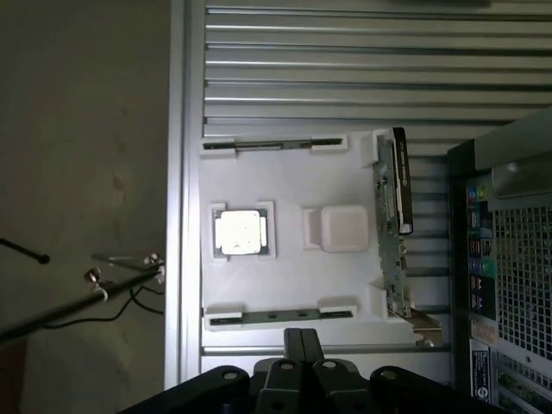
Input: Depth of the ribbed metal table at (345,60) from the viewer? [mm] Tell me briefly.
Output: Roughly 365 mm.
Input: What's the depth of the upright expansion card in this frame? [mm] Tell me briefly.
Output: Depth: 287 mm.
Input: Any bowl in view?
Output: Nope
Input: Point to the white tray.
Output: (285,276)
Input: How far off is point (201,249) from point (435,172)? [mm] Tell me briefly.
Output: That's roughly 259 mm.
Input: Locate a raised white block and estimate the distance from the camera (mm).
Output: (341,227), 204 mm
